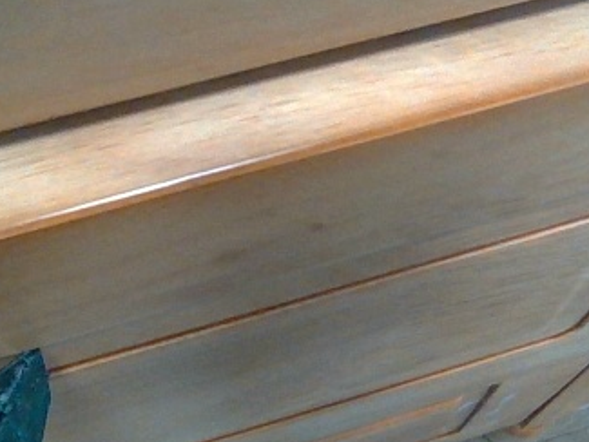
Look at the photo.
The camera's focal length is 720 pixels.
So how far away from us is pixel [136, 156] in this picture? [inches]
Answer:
Approximately 2.8 inches.
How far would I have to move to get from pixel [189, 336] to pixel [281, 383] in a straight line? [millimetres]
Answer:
Approximately 40 millimetres.
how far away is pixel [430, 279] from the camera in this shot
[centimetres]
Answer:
Approximately 11.4 centimetres.
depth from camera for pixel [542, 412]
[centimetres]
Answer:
Approximately 33.2 centimetres.
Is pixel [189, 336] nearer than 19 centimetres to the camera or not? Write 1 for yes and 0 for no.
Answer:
1
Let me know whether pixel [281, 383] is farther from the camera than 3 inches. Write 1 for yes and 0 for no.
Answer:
1
